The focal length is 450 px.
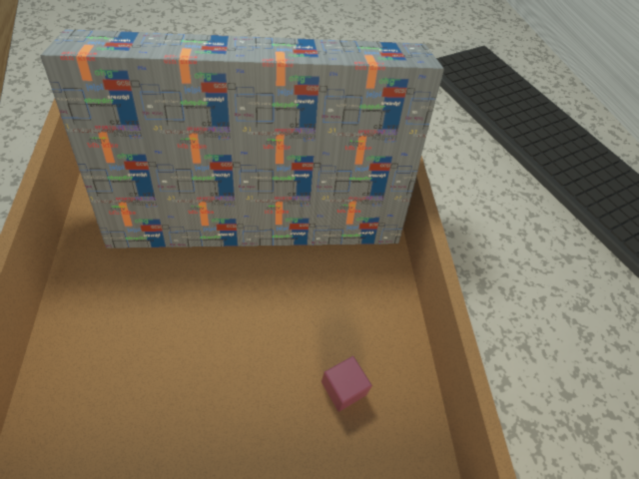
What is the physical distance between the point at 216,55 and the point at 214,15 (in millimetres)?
472

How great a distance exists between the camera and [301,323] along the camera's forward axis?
44.4cm

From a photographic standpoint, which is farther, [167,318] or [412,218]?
[412,218]

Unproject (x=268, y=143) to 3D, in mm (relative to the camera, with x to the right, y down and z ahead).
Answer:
(-45, -85, 396)

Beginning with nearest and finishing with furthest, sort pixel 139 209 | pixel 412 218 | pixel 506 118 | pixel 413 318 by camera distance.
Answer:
1. pixel 139 209
2. pixel 413 318
3. pixel 412 218
4. pixel 506 118

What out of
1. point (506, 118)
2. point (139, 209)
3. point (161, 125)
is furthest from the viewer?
point (506, 118)

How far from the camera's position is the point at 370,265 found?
0.491 m

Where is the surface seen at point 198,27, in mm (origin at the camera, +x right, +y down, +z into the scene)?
(-196, -343, 727)

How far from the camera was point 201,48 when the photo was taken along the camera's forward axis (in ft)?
1.180

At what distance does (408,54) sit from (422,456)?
344 mm

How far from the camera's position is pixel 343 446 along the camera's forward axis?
0.383 m

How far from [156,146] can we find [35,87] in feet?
1.165

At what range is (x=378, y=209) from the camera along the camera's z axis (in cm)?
46.0

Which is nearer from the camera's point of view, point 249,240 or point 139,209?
point 139,209

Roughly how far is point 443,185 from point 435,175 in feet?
0.061

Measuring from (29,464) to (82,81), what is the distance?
0.303 m

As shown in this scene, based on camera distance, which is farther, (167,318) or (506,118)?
(506,118)

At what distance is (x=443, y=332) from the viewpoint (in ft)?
1.342

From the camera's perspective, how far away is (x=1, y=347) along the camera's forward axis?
368 mm

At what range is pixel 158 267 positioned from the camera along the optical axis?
46.6cm

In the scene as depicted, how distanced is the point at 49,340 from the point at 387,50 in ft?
1.312

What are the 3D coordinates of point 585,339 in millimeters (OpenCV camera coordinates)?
(276, 104, 466)

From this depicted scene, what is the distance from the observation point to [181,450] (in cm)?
37.0
